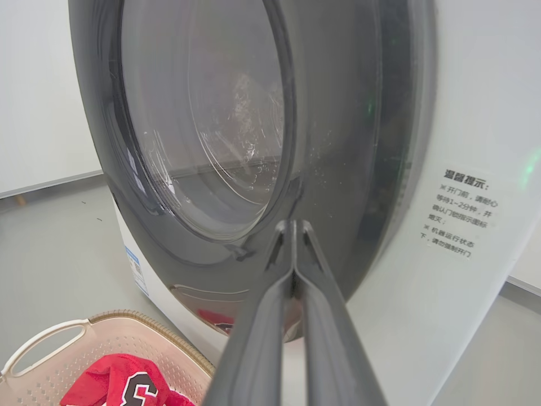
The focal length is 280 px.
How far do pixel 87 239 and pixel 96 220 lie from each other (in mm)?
148

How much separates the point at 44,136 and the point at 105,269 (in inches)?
21.04

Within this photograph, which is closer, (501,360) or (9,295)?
(501,360)

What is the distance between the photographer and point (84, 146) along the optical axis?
3.438 feet

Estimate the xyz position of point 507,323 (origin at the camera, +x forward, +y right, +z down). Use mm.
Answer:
(607, 576, 292)

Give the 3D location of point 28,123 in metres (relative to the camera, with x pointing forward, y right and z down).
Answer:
(0.919, -0.791, -0.258)

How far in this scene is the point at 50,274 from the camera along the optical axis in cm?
76.2

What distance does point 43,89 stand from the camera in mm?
932

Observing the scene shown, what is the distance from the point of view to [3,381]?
1.118 feet

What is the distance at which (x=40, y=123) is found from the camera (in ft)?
3.094

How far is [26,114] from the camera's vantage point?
0.912 meters

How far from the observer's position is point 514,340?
0.563 meters

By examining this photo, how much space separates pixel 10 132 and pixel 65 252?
1.388ft

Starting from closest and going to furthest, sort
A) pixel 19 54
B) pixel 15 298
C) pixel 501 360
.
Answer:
pixel 501 360 < pixel 15 298 < pixel 19 54

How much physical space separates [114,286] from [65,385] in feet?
1.120

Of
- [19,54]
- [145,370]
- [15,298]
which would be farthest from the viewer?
[19,54]

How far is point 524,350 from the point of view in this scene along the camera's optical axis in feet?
1.767

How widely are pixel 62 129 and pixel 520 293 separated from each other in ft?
5.056

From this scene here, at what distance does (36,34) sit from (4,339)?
0.901 metres

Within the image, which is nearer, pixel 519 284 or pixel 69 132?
pixel 519 284

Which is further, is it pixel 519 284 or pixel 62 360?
pixel 519 284

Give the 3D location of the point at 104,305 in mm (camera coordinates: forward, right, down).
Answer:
(658, -405, 249)

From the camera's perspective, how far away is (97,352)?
0.425 metres
